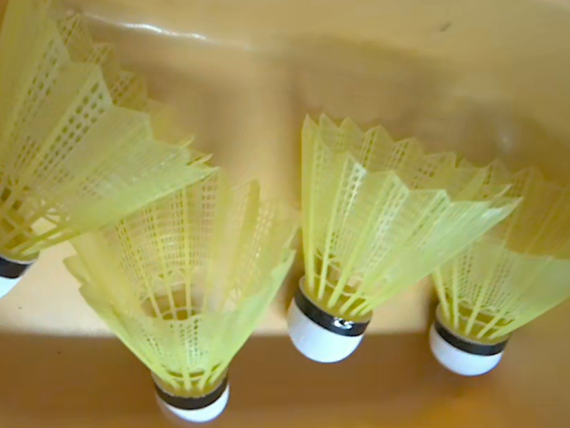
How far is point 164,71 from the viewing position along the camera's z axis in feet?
0.48

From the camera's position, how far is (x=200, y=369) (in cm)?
14.1

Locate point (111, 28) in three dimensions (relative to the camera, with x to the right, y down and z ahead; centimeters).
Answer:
(-5.2, -5.3, 13.5)

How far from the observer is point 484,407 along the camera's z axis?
0.757 feet

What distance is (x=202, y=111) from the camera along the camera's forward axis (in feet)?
0.52

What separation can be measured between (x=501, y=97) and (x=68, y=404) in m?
0.20

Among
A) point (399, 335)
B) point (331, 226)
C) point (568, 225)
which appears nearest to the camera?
point (331, 226)

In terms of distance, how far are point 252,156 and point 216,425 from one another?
0.10m

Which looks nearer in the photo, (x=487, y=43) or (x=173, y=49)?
(x=173, y=49)

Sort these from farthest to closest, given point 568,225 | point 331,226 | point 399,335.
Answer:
point 399,335 > point 568,225 > point 331,226

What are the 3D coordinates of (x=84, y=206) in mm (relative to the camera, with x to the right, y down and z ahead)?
(-47, -2, 105)

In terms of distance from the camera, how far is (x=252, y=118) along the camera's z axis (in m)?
0.17

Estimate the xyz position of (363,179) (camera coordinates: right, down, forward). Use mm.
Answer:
(20, -9, 148)

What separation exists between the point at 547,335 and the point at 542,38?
11.3 cm

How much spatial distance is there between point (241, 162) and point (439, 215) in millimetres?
62

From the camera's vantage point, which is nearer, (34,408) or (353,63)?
(34,408)

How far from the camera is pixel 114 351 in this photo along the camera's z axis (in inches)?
6.29

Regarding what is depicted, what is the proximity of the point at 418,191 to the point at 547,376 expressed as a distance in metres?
0.12

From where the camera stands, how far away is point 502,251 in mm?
179

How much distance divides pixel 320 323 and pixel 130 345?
0.07 m

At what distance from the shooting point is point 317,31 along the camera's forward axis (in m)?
0.16

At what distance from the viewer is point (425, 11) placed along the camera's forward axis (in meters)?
0.14

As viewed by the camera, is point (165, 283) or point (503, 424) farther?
point (503, 424)
